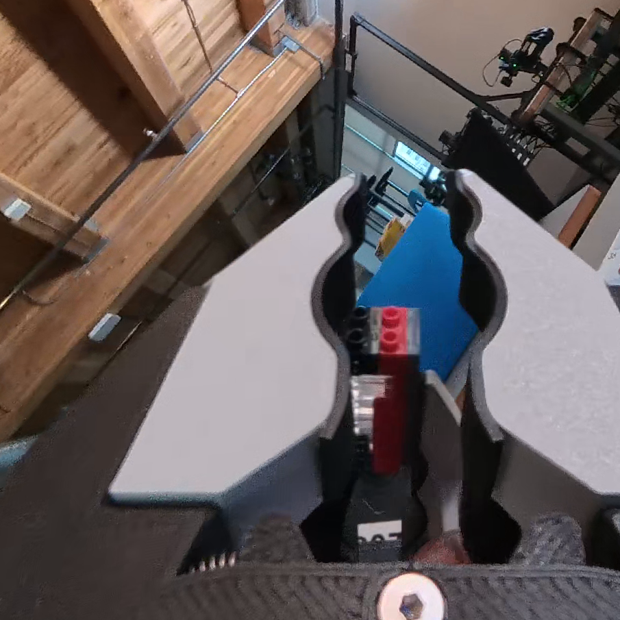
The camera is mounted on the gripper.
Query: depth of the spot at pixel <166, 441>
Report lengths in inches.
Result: 3.0
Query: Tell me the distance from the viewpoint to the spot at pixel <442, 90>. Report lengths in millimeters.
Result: 4409
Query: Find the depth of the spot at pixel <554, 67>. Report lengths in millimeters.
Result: 2469
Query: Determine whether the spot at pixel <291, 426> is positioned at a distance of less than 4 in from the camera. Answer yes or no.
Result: yes
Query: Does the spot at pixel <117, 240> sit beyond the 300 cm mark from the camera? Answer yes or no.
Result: yes
